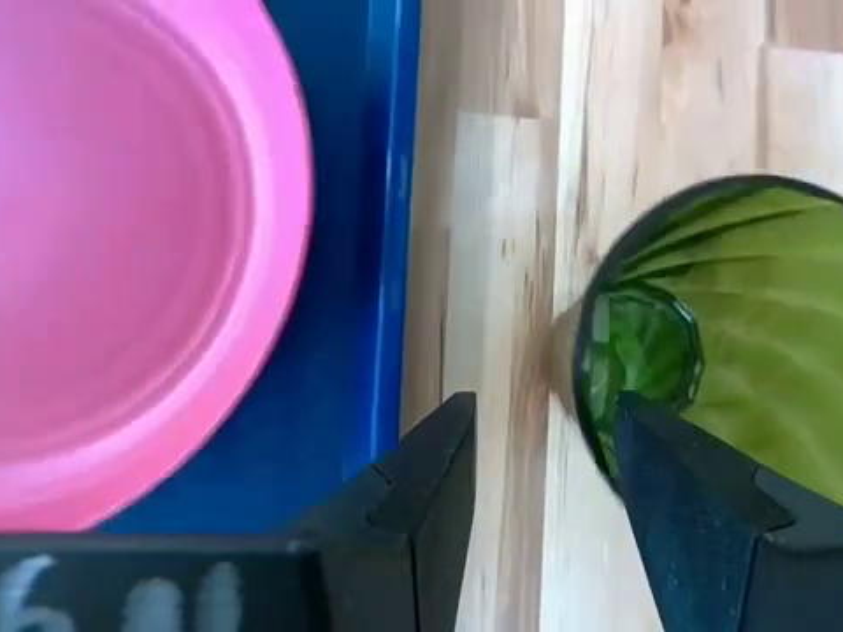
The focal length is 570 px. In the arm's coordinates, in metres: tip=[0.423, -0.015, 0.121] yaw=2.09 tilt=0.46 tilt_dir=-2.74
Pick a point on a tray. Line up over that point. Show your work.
Tray: pixel (311, 427)
Where the gripper would land: (509, 399)
Offset right in the image: about -0.079 m
Offset up in the image: about -0.010 m
Image right, in the arm's axes = (cos(yaw), sin(yaw)) = (cos(2.09), sin(2.09)) = (-0.496, 0.868)
Image up, in the arm's axes = (-sin(yaw), cos(yaw)) = (-0.868, -0.496)
Move = offset right * image right + offset up * image up = -0.079 * (-0.496, 0.868) + (-0.010) * (-0.868, -0.496) = (0.048, -0.064) m
New position = tip + move = (0.423, -0.015) + (0.048, -0.064) = (0.471, -0.079) m
Distance to move = sqrt(0.048^2 + (-0.064)^2) = 0.080 m
Lined up to begin with (within 0.02 m)? 0.080 >= 0.02, so no
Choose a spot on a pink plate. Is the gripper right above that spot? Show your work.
Pink plate: pixel (123, 178)
Where the gripper would land: (509, 399)
Offset right in the image: about -0.150 m
Offset up in the image: about 0.086 m
Image right, in the arm's axes = (cos(yaw), sin(yaw)) = (cos(2.09), sin(2.09)) = (-0.496, 0.868)
Image up, in the arm's axes = (-sin(yaw), cos(yaw)) = (-0.868, -0.496)
Move = offset right * image right + offset up * image up = -0.150 * (-0.496, 0.868) + 0.086 * (-0.868, -0.496) = (0.000, -0.173) m
New position = tip + move = (0.423, -0.015) + (0.000, -0.173) = (0.423, -0.188) m
Distance to move = sqrt(0.000^2 + (-0.173)^2) = 0.173 m
Lined up (within 0.02 m)? 0.173 >= 0.02, so no
